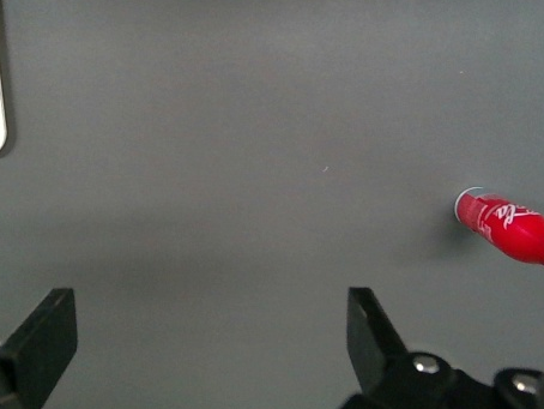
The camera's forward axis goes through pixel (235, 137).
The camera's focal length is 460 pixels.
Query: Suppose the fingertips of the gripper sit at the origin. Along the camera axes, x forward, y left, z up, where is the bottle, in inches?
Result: [11.1, -10.9, -1.4]
